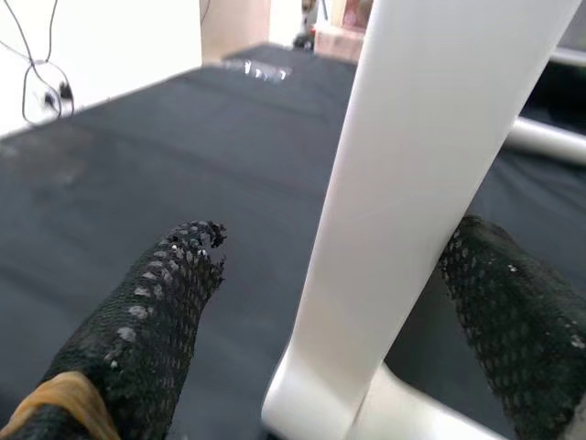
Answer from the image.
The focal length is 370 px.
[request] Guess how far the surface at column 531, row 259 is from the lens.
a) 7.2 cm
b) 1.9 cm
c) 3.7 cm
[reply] a
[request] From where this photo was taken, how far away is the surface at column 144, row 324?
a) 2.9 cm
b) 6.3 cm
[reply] b
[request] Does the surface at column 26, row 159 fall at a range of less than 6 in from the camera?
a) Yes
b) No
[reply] b
